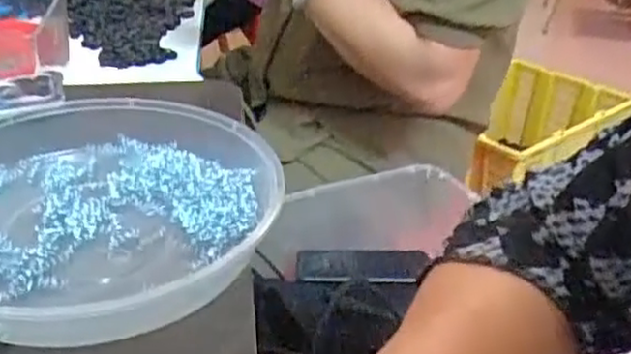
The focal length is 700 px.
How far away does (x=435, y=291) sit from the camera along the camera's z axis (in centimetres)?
30.0

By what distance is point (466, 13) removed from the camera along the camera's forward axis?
2.468 feet

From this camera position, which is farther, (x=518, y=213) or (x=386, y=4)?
(x=386, y=4)

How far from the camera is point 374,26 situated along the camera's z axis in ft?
2.543

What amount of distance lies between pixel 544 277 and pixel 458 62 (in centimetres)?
51.3

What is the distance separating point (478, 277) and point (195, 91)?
1.395 ft

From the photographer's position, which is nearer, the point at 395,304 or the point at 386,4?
the point at 395,304

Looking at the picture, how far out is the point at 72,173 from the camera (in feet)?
1.527

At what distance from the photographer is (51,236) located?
403 millimetres

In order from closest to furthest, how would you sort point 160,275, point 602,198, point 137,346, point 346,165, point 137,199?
point 602,198 < point 137,346 < point 160,275 < point 137,199 < point 346,165

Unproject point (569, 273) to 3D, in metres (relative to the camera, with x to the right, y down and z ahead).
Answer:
(0.105, 0.040, 0.317)

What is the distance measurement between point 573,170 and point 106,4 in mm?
965

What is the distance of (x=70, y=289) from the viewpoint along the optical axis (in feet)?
1.214

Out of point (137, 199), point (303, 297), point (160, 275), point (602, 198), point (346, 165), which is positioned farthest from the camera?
point (346, 165)

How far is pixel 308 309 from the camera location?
23.98 inches

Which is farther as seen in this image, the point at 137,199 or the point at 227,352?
the point at 137,199

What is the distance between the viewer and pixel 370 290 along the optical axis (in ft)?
2.210

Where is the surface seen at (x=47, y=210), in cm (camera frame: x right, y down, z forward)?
(-16.9, 2.2, 42.7)

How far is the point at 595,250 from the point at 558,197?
3.0 centimetres

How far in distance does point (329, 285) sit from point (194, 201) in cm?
26.7

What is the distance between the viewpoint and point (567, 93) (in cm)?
203.2

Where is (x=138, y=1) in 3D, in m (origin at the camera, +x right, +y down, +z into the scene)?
(-0.290, -0.290, 1.124)

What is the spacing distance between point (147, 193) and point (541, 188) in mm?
239
